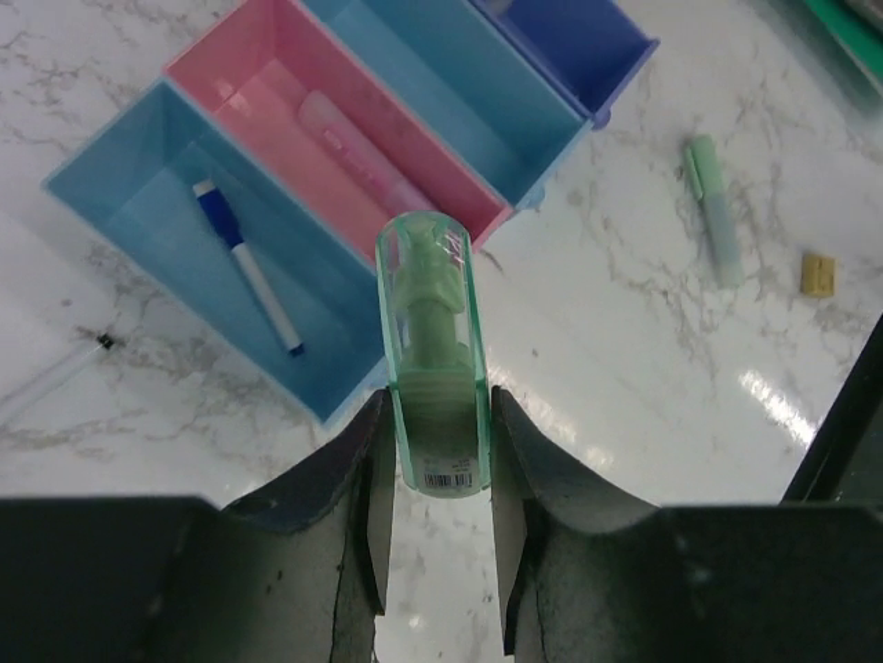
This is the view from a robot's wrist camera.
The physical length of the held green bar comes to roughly 8 centimeters.
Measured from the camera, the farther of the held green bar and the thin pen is the thin pen.
